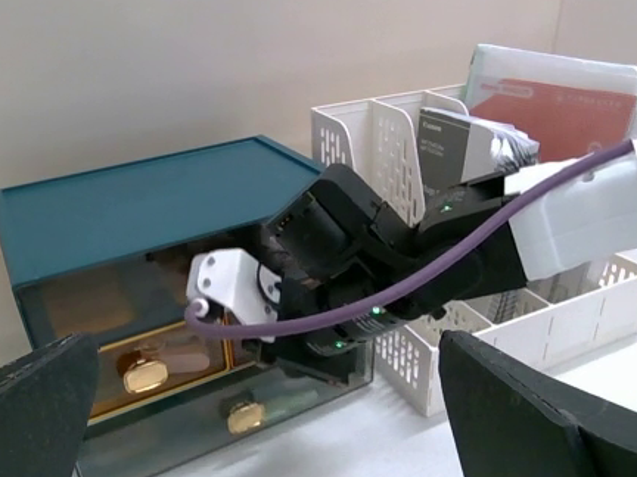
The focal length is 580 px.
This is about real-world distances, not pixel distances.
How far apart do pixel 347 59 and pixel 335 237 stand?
487mm

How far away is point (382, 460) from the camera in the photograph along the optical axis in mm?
553

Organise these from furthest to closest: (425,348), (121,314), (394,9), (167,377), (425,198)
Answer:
(394,9) → (425,198) → (425,348) → (167,377) → (121,314)

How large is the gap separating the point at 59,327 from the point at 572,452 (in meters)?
0.437

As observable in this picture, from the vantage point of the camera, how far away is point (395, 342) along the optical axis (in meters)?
0.629

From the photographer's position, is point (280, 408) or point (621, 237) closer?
point (621, 237)

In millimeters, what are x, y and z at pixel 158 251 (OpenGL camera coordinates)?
(-131, -10, -465)

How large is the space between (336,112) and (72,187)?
1.023ft

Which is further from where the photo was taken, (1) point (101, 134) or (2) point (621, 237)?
(1) point (101, 134)

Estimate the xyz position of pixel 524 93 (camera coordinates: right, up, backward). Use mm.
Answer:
(239, 168, -698)

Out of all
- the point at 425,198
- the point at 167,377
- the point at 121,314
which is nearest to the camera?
the point at 121,314

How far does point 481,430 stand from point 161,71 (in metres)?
0.652

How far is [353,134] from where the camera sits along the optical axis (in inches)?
28.24

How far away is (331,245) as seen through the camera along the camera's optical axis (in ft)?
1.267

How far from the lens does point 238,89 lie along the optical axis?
0.743 meters

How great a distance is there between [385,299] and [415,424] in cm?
28.0

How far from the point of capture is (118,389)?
489mm

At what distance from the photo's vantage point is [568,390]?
0.327 ft

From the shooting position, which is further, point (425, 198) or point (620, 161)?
point (425, 198)

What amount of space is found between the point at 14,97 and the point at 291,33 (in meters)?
0.342

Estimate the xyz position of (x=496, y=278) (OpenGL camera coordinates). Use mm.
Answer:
(109, -25, -360)

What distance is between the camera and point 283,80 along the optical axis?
76.9cm

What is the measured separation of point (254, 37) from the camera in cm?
72.7
